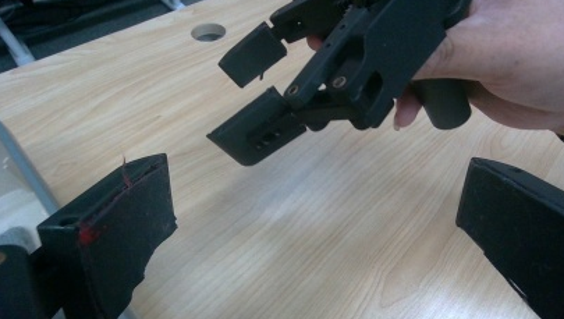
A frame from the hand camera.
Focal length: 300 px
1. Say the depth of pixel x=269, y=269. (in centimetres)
23.6 cm
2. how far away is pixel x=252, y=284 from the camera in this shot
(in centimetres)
22.8 cm
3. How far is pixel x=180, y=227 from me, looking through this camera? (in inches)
10.0 in
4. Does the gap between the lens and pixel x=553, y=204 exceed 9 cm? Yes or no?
no
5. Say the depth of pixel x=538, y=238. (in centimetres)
6.6 cm
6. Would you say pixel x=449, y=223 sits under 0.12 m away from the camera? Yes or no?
no
